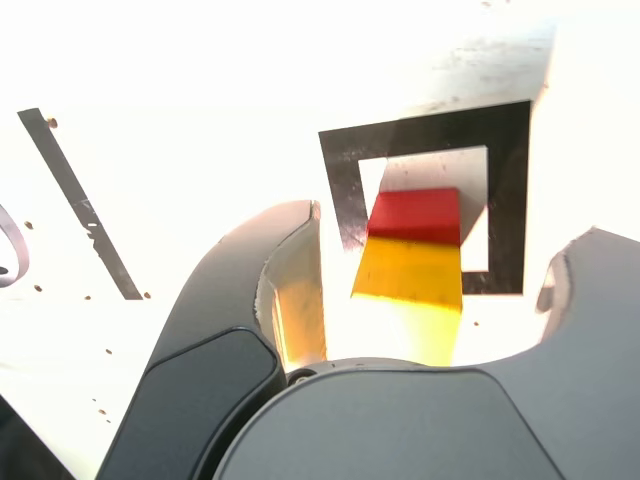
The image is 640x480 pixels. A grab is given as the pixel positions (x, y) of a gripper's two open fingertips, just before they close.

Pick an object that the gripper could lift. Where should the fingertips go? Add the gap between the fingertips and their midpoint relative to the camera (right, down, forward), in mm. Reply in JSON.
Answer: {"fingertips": [[324, 265], [507, 274]], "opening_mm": 73, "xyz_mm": [38, 12, 160]}

